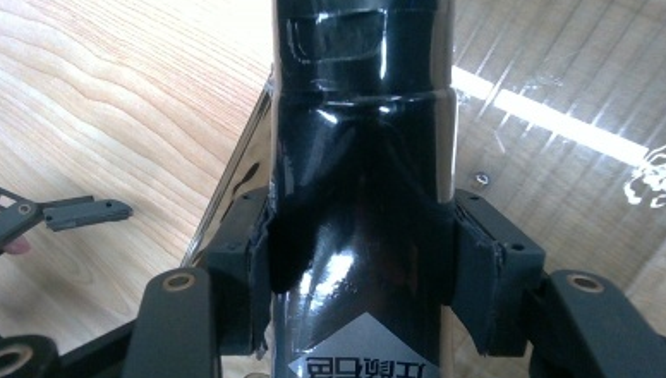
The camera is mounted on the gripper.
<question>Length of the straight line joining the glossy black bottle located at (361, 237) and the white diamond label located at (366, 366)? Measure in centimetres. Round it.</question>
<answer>3 cm.</answer>
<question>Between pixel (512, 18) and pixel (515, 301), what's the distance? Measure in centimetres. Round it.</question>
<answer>14 cm.</answer>
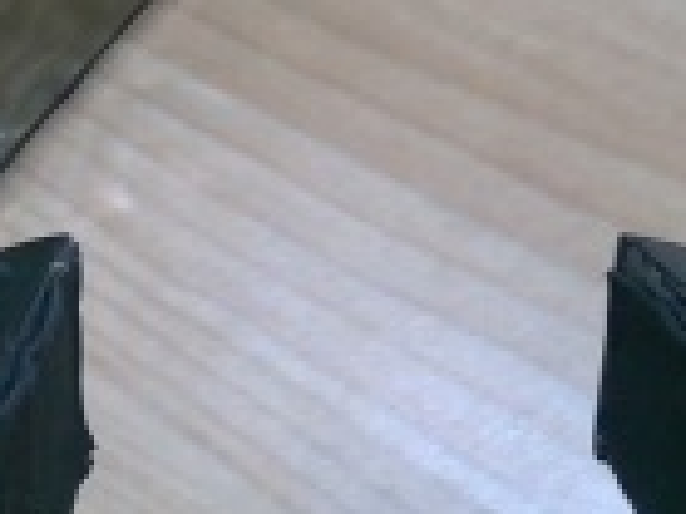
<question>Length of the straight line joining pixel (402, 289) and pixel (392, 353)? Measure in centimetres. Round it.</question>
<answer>1 cm.</answer>
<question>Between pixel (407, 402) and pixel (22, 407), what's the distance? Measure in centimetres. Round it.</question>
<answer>9 cm.</answer>
